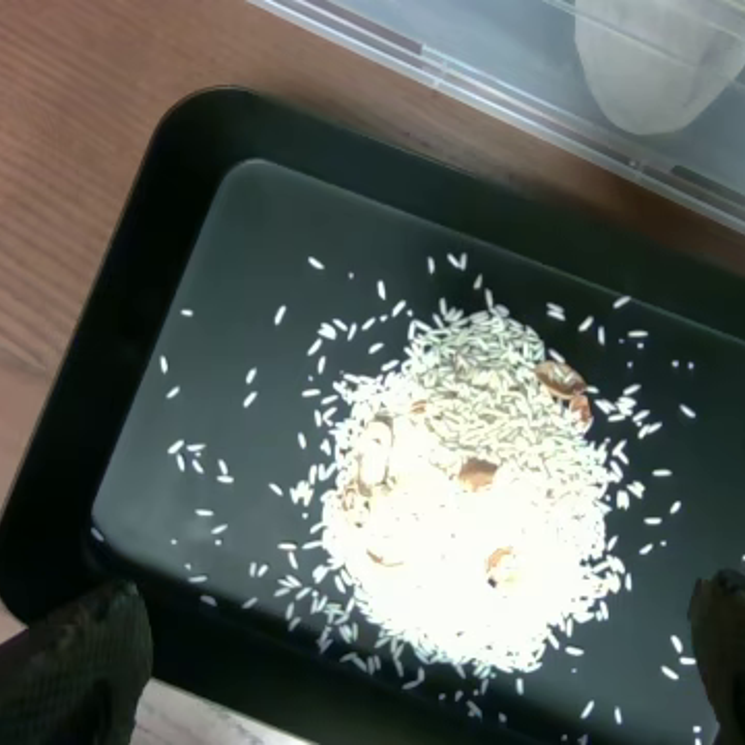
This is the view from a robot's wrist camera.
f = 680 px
Input: What translation, sideways and vertical only, points the jaws at the black tray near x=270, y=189?
Output: 54 millimetres to the left / 23 millimetres up
Input: How far forward is the black tray, measured from the fingertips along where the gripper points?
Output: 188 millimetres
